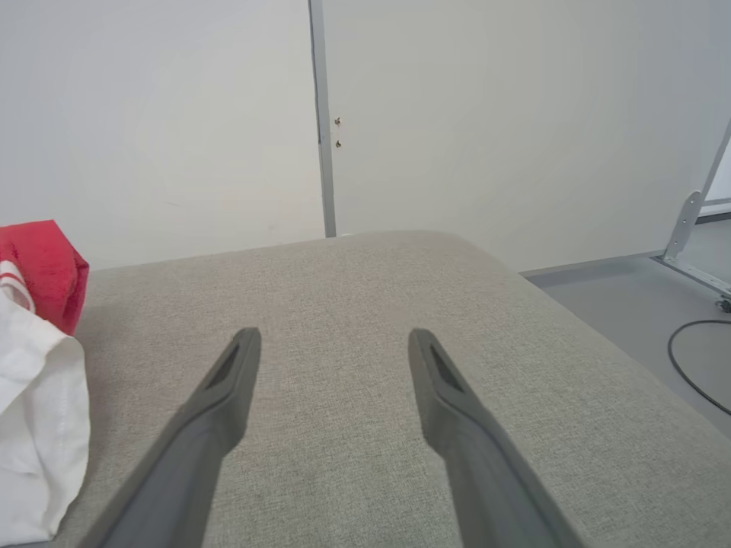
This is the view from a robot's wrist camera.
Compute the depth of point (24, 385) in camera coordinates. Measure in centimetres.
The camera is 17.2 cm from point (24, 385).

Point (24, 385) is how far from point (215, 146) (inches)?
About 19.3 in, straight-line.

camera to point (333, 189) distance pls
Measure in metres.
Depth: 0.731 m.

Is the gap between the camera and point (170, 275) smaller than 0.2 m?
Nope

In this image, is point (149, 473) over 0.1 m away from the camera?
Nope

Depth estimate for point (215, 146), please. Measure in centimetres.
About 58.2 cm from the camera.

